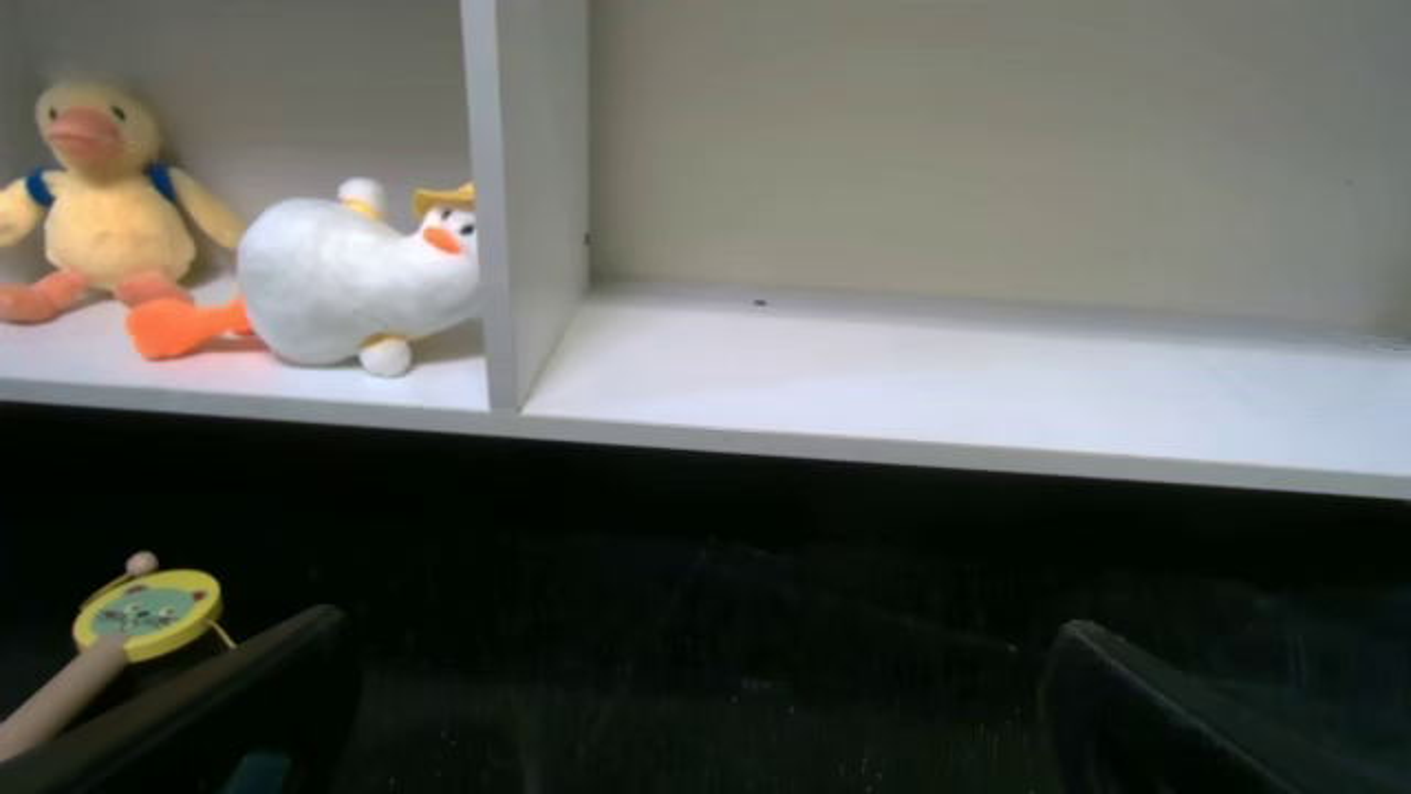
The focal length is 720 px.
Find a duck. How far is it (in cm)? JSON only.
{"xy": [115, 197], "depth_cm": 37.8}
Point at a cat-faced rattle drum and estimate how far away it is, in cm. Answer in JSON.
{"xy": [155, 609], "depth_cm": 29.9}
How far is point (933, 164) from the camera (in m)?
0.442
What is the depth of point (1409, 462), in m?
0.324
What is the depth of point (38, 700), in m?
0.249
